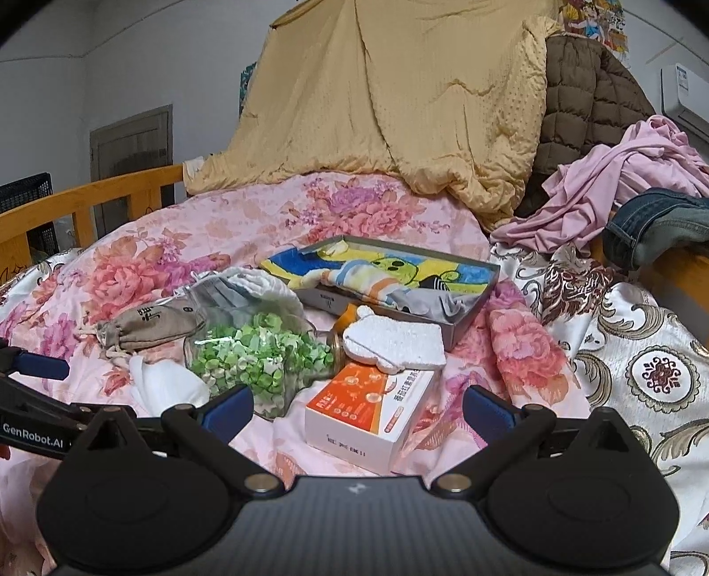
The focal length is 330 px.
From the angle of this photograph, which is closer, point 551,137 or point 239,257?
point 239,257

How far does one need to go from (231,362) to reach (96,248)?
1.302 feet

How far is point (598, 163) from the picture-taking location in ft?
1.573

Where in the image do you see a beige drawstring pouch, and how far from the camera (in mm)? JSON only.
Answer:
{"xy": [146, 326], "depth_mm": 328}

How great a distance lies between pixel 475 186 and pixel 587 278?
0.485 m

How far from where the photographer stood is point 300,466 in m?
0.229

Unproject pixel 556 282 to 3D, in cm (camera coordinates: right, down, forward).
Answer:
(27.3, -3.4, 39.7)

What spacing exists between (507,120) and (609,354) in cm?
74.9

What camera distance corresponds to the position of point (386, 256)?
64.9cm

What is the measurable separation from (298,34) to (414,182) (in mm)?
970

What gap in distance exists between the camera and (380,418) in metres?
0.235

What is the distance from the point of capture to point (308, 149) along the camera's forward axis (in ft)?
3.119

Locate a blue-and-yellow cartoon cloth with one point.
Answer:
(379, 262)

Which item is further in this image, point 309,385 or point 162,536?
point 309,385

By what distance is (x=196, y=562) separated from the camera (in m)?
0.032

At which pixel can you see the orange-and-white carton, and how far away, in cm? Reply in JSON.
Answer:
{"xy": [368, 410], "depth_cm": 24.3}

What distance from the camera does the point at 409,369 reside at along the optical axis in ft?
0.973

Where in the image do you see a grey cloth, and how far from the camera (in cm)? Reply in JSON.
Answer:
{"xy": [443, 306], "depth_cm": 39.8}

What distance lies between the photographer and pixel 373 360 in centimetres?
29.0

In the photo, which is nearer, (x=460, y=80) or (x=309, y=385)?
(x=309, y=385)

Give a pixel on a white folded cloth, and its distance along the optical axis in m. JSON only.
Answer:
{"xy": [164, 386], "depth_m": 0.250}

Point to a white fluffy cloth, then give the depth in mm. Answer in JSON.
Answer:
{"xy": [399, 344], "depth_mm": 303}

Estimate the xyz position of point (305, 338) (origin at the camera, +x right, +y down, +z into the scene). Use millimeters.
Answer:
(-57, 33, 343)
